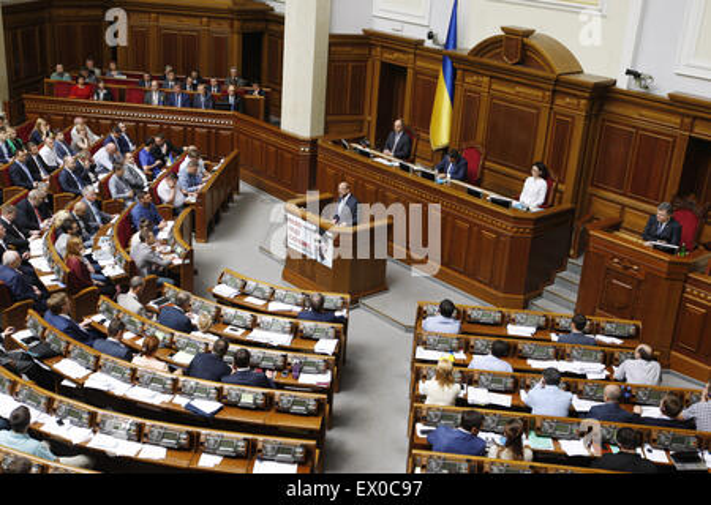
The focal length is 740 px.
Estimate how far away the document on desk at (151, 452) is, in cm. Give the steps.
Edges: (139, 450), (166, 454)
Actual size ≈ 22.3 cm
Size in pixels = √((166 − 139)² + (454 − 450)²) = 27 px
Distance from the camera = focal length × actual size / size in pixels = 740 × 22.3 / 27 = 611.2 cm
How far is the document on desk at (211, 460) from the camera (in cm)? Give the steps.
Edges: (198, 459), (220, 463)
Actual size ≈ 18.3 cm
Size in pixels = √((220 − 198)² + (463 − 459)²) = 22 px
Distance from the camera = focal length × actual size / size in pixels = 740 × 18.3 / 22 = 615.5 cm
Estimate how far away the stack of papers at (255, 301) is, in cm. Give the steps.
Edges: (245, 297), (265, 303)
Actual size ≈ 25.6 cm
Size in pixels = √((265 − 245)² + (303 − 297)²) = 21 px
Distance from the camera = focal length × actual size / size in pixels = 740 × 25.6 / 21 = 902.1 cm
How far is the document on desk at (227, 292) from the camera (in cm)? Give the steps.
Edges: (213, 286), (238, 294)
Actual size ≈ 32.2 cm
Size in pixels = √((238 − 213)² + (294 − 286)²) = 26 px
Distance from the camera = focal length × actual size / size in pixels = 740 × 32.2 / 26 = 916.5 cm
